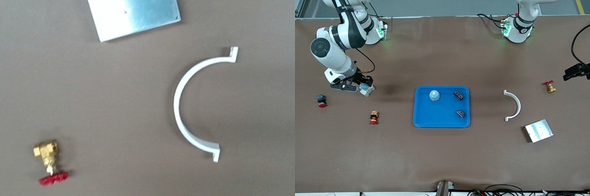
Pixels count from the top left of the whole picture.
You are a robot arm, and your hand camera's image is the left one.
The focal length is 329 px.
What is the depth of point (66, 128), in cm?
58.3
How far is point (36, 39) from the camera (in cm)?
54.7
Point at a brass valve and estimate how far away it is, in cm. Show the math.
Location: (48, 160)
Endpoints: (44, 142), (51, 175)
Apparent span = sqrt((51 - 44)**2 + (175 - 142)**2) = 34 px
True span ~ 6.1 cm
Distance = focal length * true span / apparent span = 329 * 6.1 / 34 = 59.0 cm
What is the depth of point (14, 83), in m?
0.563
